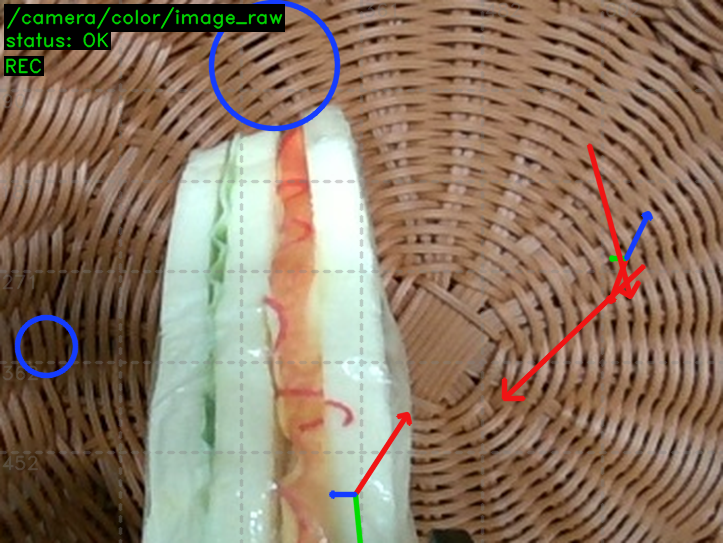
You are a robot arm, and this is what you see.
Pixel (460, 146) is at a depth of 0.234 m.
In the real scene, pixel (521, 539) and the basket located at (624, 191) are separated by 0.109 m, point to point.
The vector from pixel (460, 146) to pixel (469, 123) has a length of 0.007 m.
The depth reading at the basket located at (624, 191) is 0.239 m.
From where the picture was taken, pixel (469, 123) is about 0.234 m away.
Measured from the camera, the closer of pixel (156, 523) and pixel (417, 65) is pixel (156, 523).
